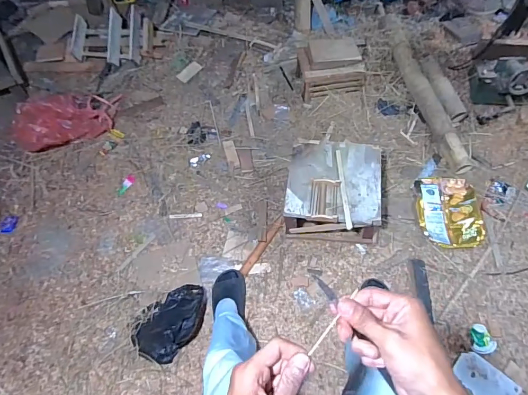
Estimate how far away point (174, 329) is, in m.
1.10
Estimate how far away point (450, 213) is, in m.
1.40
